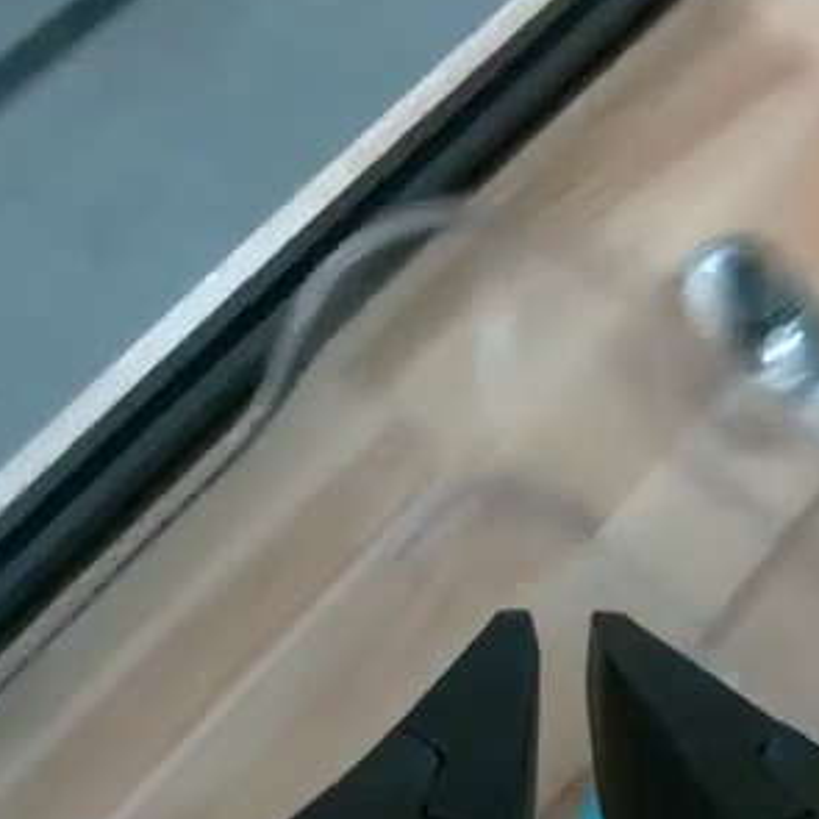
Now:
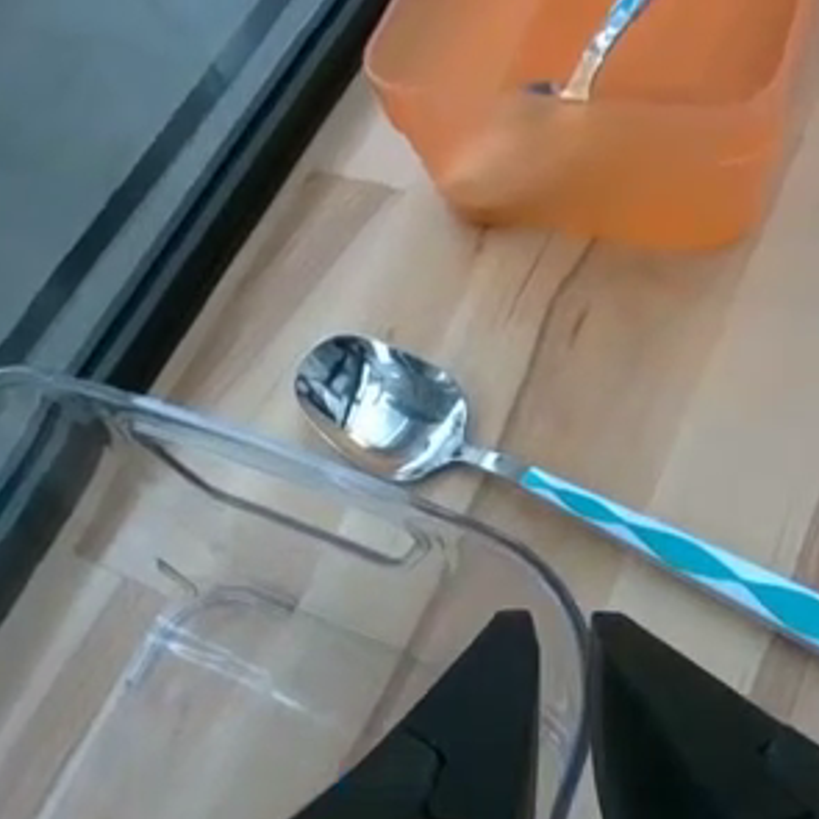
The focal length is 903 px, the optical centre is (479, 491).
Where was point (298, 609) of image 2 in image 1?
[599, 533]
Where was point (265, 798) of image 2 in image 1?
hidden
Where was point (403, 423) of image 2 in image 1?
[795, 376]
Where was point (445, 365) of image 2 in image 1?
out of view
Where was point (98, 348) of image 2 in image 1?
[431, 135]
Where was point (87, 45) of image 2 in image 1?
out of view
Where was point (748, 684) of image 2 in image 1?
out of view
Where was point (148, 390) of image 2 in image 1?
[465, 203]
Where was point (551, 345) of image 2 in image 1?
out of view
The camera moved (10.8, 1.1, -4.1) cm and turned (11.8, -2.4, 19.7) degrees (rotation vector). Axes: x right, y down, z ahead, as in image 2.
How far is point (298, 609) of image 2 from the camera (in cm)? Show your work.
In image 1: (599, 533)
Lens distortion: small
Corrected for the turn = (599, 533) rotated by (-11.8, 2.4, -19.7) degrees = (681, 669)
Parallax in x = 681 − 298 = 383 px
Pixels from centre = 681 − 479 = 202 px
Depth = (focal length × move right − pixels from centre × move ahead) ÷ parallax = (903 × 10.8 − 202 × (-4.1)) ÷ 383 = (9752.4 − (-828.2)) ÷ 383 = 10580.6 ÷ 383 = 27.6 cm
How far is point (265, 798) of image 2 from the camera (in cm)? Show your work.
In image 1: hidden, so can't triangulate
Depth ≈ 25.2 cm
